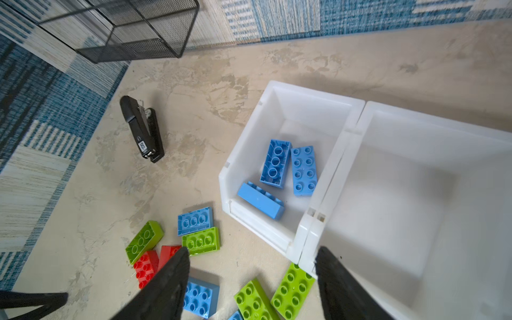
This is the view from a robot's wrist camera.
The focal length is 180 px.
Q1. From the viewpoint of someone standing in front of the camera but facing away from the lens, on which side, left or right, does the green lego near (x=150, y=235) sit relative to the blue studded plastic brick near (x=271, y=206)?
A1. left

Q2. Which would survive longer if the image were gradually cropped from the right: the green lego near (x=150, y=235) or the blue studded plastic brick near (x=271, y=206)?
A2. the green lego

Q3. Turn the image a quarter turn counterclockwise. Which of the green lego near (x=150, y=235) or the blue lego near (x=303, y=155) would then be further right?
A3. the green lego

